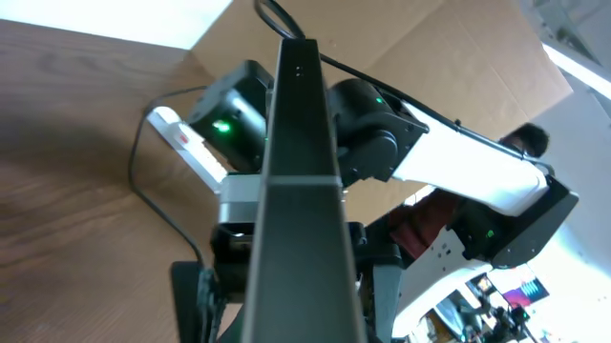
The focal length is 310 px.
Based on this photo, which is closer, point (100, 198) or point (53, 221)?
point (53, 221)

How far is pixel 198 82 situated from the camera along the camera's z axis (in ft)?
3.00

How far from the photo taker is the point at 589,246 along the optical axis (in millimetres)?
3576

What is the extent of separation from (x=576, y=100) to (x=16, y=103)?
4.50 meters

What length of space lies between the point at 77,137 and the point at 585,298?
5.13 metres

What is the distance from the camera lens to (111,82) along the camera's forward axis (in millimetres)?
591

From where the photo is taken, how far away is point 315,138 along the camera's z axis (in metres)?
0.08

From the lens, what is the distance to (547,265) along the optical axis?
3.70m

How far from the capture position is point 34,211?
34.1 cm

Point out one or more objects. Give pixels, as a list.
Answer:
- phone (298, 171)

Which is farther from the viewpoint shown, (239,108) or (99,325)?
(99,325)

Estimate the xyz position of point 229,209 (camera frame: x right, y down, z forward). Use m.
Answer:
(-0.036, 0.017, 0.143)

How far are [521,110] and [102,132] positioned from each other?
1007mm

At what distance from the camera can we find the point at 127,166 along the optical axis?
1.619 ft

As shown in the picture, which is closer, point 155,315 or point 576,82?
point 155,315

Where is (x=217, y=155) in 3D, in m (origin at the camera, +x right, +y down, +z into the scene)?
(-0.215, -0.039, 0.735)

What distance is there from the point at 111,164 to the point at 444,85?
834 mm

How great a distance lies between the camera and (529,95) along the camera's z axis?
2.794 feet
